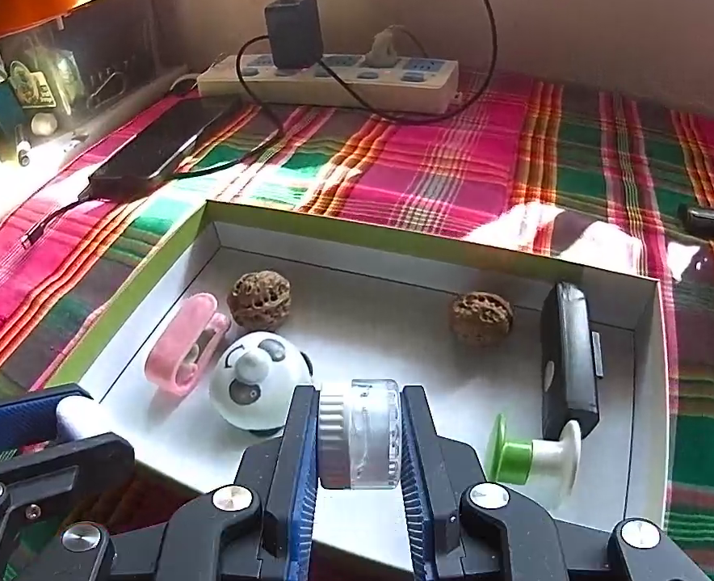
The camera is separated from the panda toy located at (254, 383) by 198 mm.
Of the surface at (224, 340) and the green suction hook located at (525, 453), the more remote from the camera is the surface at (224, 340).
The estimated depth of the white tray located at (650, 383) from the camera is 178 mm.
Depth-wise, the surface at (66, 191) exceeds the pink clip located at (186, 347) by 161 mm.
Measured from the camera, the surface at (220, 156) is 379 mm away.
Of the surface at (279, 223) and the surface at (151, 82), the shallower in depth is the surface at (279, 223).
The camera is separated from the surface at (506, 204) by 304 mm.
The range from the camera to the surface at (312, 355) is 230 mm.
